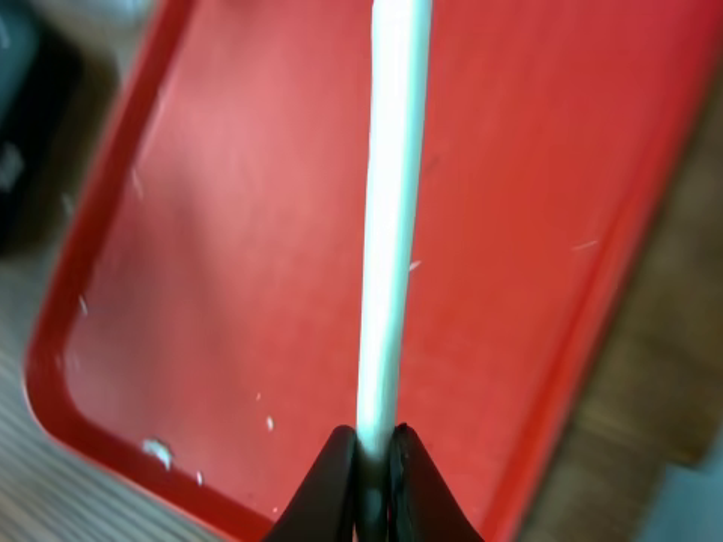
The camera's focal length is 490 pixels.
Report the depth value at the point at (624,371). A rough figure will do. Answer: Roughly 25 cm from the viewpoint.
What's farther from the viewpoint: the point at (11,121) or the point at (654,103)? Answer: It's the point at (11,121).
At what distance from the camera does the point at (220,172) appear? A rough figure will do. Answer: 30 cm or so.
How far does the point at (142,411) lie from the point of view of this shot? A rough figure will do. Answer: About 30 cm from the camera.
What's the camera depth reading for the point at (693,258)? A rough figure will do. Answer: It's 25 cm away.
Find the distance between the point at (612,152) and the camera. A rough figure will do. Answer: It's about 25 cm away.
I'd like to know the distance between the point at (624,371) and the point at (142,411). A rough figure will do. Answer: Just about 28 cm.
